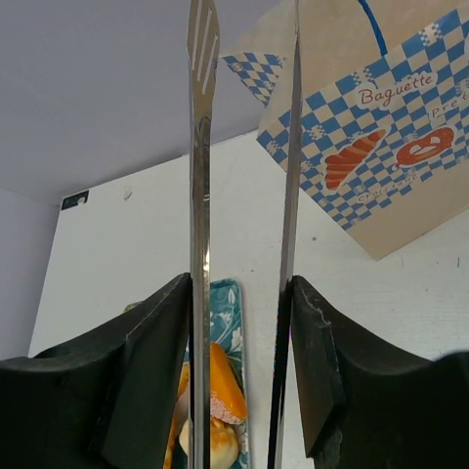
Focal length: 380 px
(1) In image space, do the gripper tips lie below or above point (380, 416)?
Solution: above
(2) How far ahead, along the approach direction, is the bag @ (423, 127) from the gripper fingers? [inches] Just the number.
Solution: 7.5
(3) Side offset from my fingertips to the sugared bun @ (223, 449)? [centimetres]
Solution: 3.6 left
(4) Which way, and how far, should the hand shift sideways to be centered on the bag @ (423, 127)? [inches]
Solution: 5.6 right
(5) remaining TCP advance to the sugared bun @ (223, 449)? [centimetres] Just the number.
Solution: 1.4
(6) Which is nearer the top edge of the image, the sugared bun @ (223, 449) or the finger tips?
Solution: the finger tips
